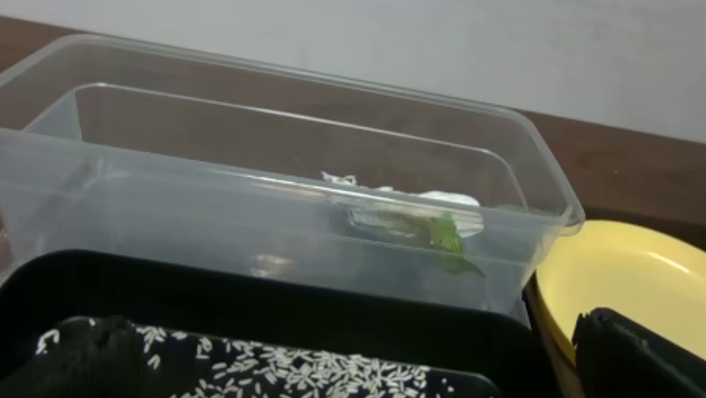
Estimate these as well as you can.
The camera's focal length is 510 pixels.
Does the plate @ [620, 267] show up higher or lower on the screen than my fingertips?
higher

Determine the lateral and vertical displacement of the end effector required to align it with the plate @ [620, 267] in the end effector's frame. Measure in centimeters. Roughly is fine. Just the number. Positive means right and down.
[20, 17]

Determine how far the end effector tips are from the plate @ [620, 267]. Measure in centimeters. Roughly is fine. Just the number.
36

